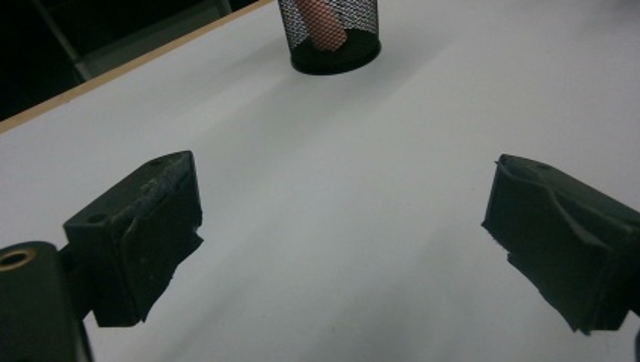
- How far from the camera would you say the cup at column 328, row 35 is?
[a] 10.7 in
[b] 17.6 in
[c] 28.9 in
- [a]
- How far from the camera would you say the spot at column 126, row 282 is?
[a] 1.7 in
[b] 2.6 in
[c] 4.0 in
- [b]
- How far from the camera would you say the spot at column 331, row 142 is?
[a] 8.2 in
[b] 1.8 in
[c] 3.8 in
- [a]
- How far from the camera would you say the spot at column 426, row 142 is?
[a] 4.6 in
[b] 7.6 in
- [b]
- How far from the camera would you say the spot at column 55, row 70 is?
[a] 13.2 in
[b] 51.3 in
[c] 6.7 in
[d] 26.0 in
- [b]
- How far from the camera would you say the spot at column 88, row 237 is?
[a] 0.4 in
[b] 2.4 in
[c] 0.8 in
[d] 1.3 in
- [b]
